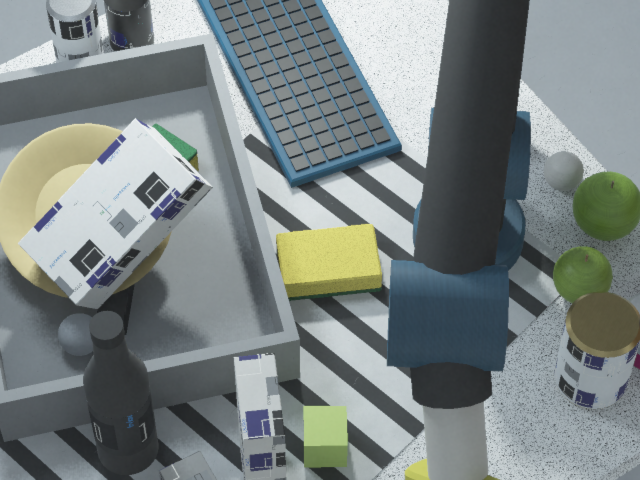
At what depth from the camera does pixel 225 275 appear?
6.403ft

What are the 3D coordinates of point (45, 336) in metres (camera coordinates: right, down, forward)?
(-0.280, 0.098, 1.910)

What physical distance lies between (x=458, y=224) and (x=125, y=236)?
1.361 feet

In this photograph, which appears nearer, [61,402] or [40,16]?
[61,402]

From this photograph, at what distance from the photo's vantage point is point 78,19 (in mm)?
1982

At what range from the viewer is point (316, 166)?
2.017 meters

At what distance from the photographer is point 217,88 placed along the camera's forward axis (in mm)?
1998

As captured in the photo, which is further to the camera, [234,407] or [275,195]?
[275,195]

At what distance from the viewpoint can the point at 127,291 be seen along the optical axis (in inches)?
75.07

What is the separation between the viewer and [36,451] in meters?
1.840

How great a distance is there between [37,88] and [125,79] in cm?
9.6

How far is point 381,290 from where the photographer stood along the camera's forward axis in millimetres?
1945

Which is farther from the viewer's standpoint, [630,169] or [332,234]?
[630,169]

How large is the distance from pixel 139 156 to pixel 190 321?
19.1 centimetres

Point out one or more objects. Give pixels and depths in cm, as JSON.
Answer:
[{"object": "sponge", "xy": [329, 262], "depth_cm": 192.8}, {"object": "can", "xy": [597, 350], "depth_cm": 178.0}]

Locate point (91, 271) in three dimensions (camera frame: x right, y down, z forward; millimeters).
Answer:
(-223, 31, 1834)

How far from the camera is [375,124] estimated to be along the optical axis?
204.5 cm

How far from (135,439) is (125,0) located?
1.728 ft
